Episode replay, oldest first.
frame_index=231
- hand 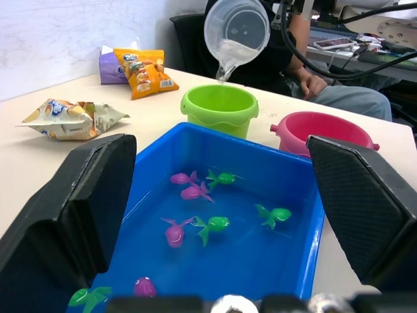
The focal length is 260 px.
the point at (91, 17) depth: 26.4 inches.
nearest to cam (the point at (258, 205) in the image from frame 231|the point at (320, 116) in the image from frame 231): The point at (258, 205) in the image from frame 231.
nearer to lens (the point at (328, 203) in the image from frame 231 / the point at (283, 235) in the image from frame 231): The point at (328, 203) in the image from frame 231.
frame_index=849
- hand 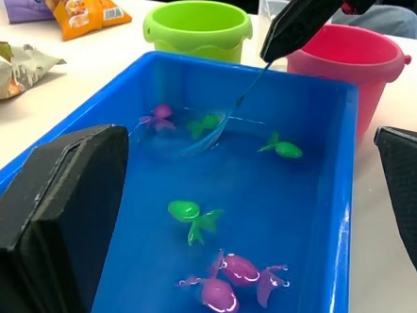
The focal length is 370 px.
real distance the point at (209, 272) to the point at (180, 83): 7.3 inches.
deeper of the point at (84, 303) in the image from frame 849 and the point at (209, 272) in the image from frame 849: The point at (209, 272) in the image from frame 849.
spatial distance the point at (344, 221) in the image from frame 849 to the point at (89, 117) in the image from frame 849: 7.2 inches.
